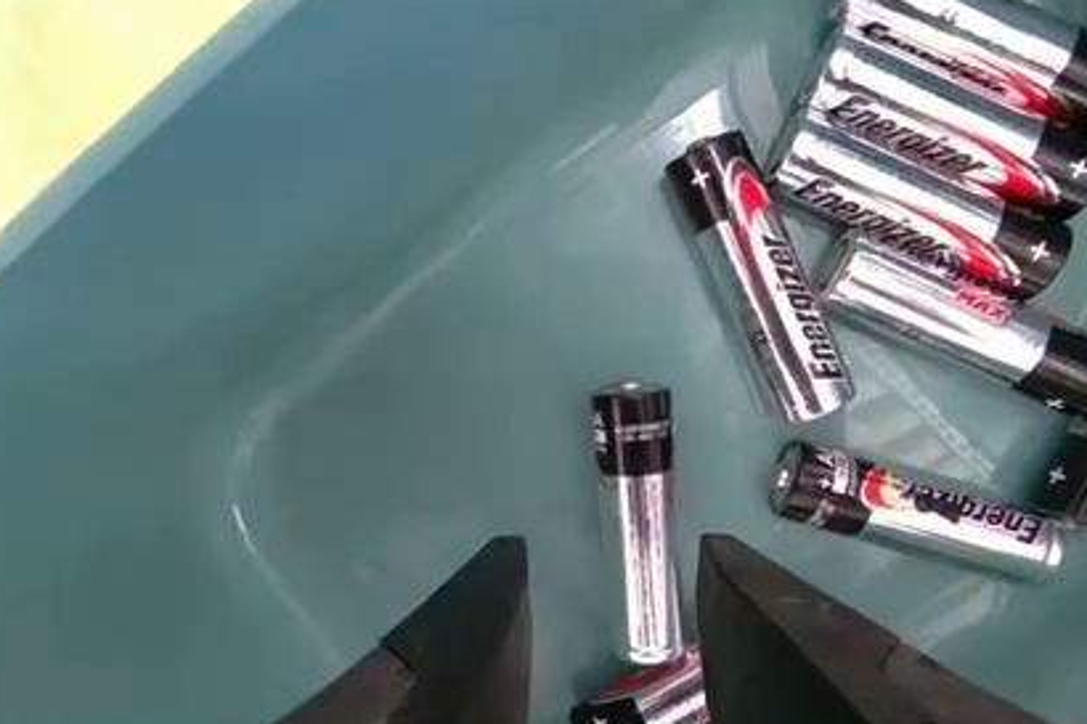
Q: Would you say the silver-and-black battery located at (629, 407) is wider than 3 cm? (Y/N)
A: N
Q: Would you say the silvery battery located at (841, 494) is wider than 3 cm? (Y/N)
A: N
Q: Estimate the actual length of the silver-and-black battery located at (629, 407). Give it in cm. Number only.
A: 5.2
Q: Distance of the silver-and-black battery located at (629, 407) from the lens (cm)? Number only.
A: 15.1
